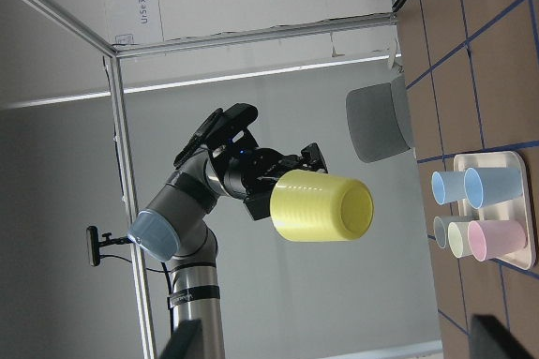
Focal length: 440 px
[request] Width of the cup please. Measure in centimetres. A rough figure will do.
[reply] 8 cm
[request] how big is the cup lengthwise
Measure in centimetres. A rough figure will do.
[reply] I'd say 13 cm.
